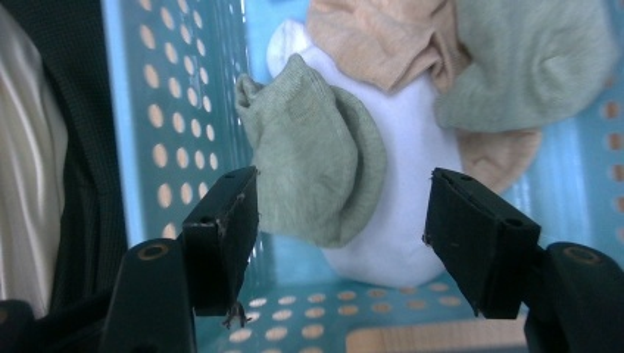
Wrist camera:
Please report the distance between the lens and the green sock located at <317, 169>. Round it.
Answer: 14 cm
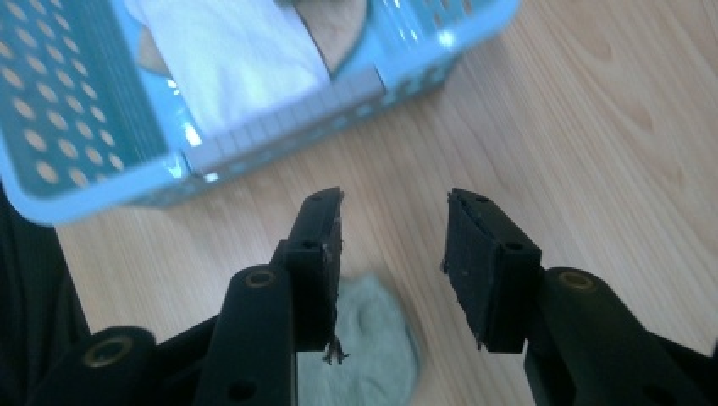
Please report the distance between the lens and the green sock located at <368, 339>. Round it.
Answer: 19 cm
